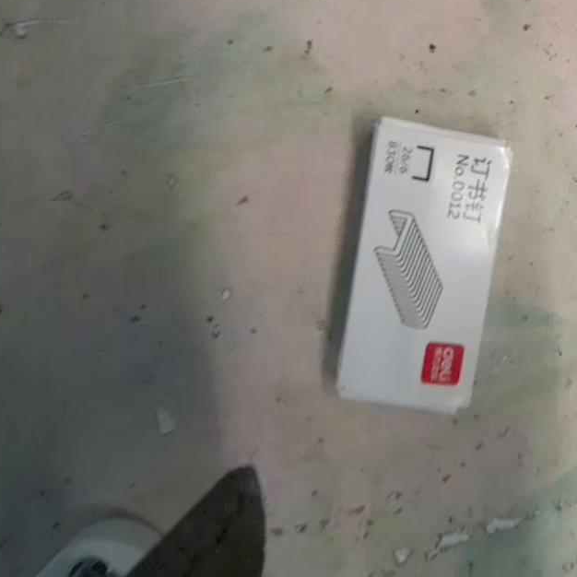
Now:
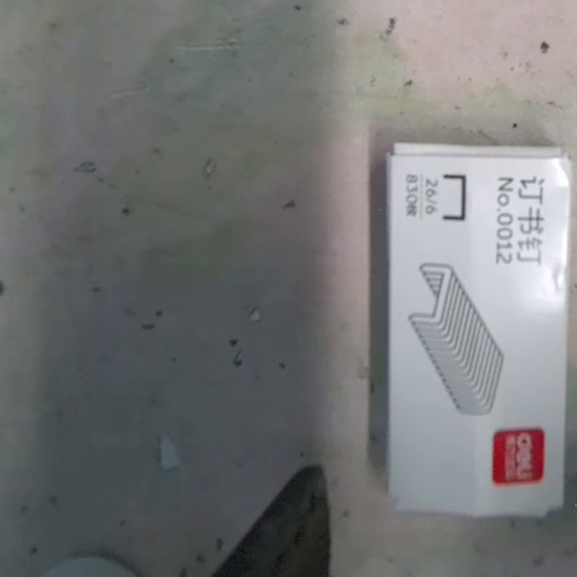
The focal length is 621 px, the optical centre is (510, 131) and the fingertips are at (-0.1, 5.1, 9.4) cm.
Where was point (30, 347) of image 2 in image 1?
[31, 354]
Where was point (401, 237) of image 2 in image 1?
[377, 189]
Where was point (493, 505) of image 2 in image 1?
[421, 400]
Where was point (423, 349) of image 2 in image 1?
[382, 276]
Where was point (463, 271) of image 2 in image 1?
[421, 219]
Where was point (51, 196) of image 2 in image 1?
[34, 225]
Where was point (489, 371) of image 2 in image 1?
[431, 296]
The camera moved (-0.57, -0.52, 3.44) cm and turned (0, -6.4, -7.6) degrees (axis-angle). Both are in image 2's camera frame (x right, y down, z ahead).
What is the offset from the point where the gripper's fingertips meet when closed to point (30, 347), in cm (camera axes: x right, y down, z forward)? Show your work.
Same point in image 1: (31, 354)
Lens distortion: small
Corrected for the turn = (31, 354) rotated by (0, 6.4, 7.6) degrees = (111, 281)
Parallax in x = 111 - 30 = 81 px
Pixels from centre = 111 - 510 = -399 px
Depth = (focal length * move right - pixels from centre * move ahead) / parallax = (621 * (-0.57) - (-399) * 3.44) / 81 = (-353.97 - (-1372.56)) / 81 = 1018.59 / 81 = 12.6 cm
Right of the camera: about -9.7 cm
Down from the camera: about 4.0 cm
Offset = (right, down, depth) - fingertips = (-9.7, 4.0, 12.6) - (-0.1, 5.1, 9.4) = (-9.6, -1.1, 3.2) cm
Would closing now pinch that exact spot? no
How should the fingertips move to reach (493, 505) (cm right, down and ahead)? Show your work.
Same point in image 1: (421, 400)
Lens distortion: small
Corrected for the turn = (421, 400) rotated by (0, 6.4, 7.6) degrees = (457, 387)
Parallax in y = 387 - 505 = -118 px
Pixels from centre = 387 - 131 = 256 px
Depth = (focal length * move down - pixels from centre * move ahead) / parallax = (621 * (-0.52) - 256 * 3.44) / (-118) = (-322.92 - 880.64) / (-118) = -1203.56 / (-118) = 10.2 cm
Right of the camera: about -0.3 cm
Down from the camera: about 5.7 cm
Offset = (right, down, depth) - fingertips = (-0.3, 5.7, 10.2) - (-0.1, 5.1, 9.4) = (-0.2, 0.6, 0.8) cm
Would closing now pinch that exact spot? yes
